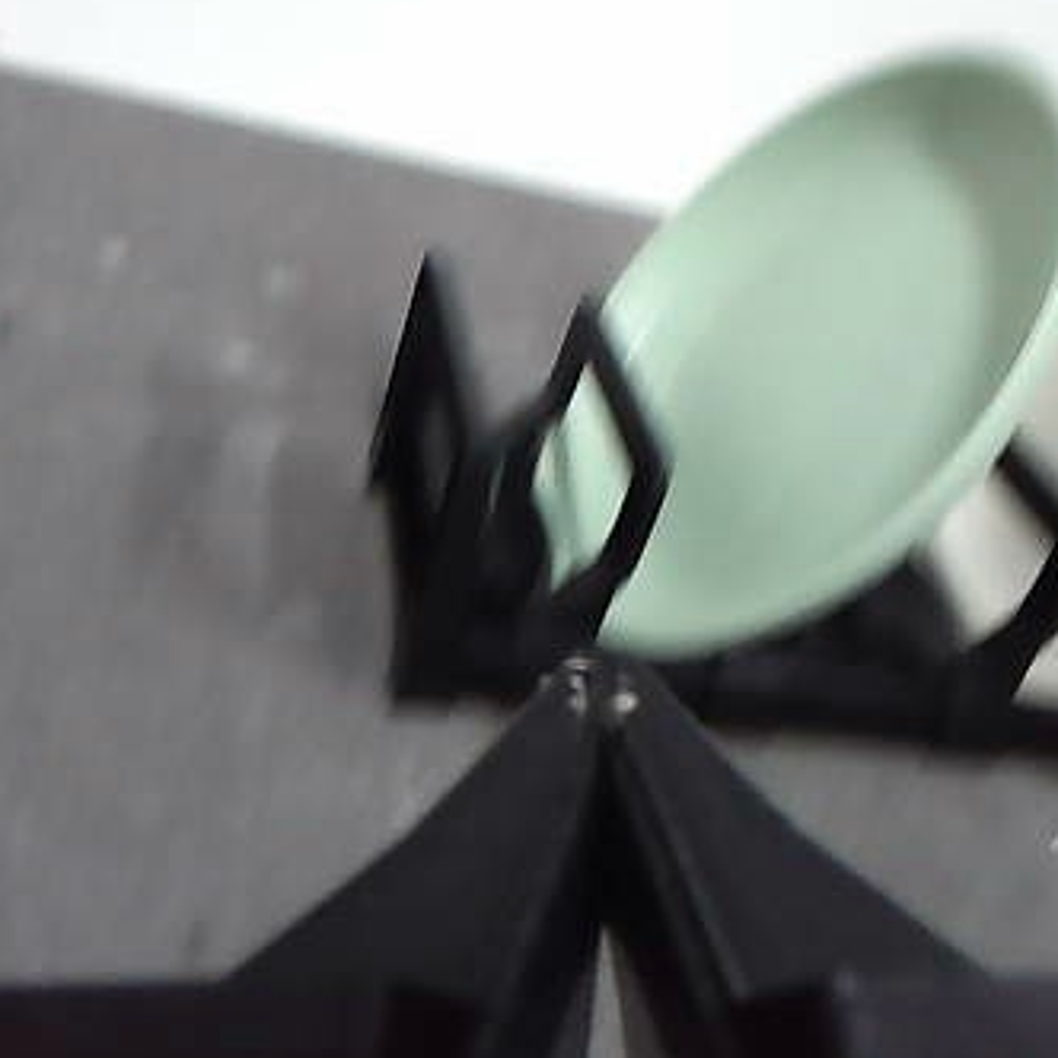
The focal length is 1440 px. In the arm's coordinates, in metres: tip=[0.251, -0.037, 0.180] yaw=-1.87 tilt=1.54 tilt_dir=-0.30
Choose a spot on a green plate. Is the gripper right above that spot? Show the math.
Green plate: pixel (849, 352)
Going straight down, the gripper lands: below the image
Offset right in the image ≈ 0.090 m
Offset up in the image ≈ 0.291 m
Image right, in the arm's axes = (cos(yaw), sin(yaw)) = (cos(-1.87), sin(-1.87)) = (-0.295, -0.956)
Image up, in the arm's axes = (-sin(yaw), cos(yaw)) = (0.956, -0.295)
Move = offset right × image right + offset up × image up = 0.090 × (-0.295, -0.956) + 0.291 × (0.956, -0.295) = (0.252, -0.172) m
Goal = tip + move = (0.251, -0.037) + (0.252, -0.172) = (0.503, -0.209) m
Length of the move = √(0.252² + (-0.172)²) = 0.305 m
Lined up (within 0.02 m)? 0.305 ≥ 0.02, so no
